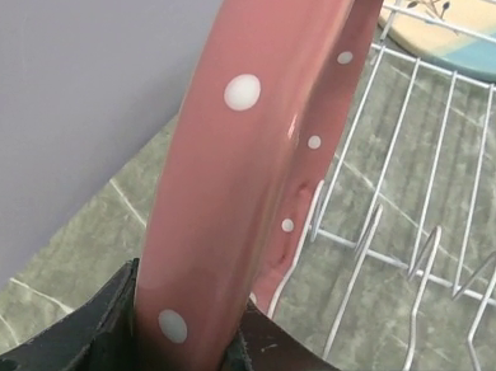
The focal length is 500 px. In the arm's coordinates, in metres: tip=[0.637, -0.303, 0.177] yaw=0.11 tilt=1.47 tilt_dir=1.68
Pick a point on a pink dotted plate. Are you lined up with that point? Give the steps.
Pink dotted plate: at (268, 98)
Where the gripper would land, going straight down: (180, 278)
Offset right in the image ≈ 0.015 m
Offset up in the image ≈ -0.002 m
Image right, in the arm's axes = (cos(yaw), sin(yaw)) = (cos(0.11), sin(0.11)) = (0.994, 0.110)
Image up, in the arm's axes = (-sin(yaw), cos(yaw)) = (-0.110, 0.994)
Move = offset right × image right + offset up × image up = 0.015 × (0.994, 0.110) + (-0.002) × (-0.110, 0.994) = (0.015, 0.000) m
New position = tip + move = (0.637, -0.303) + (0.015, 0.000) = (0.652, -0.303) m
Distance to move = √(0.015² + 0.000²) = 0.015 m
Lined up (within 0.02 m)? 0.015 < 0.02, so yes
